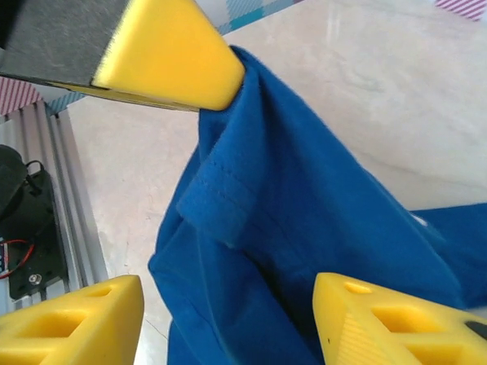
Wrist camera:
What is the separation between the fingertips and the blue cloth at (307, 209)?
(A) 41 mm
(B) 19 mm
(A)
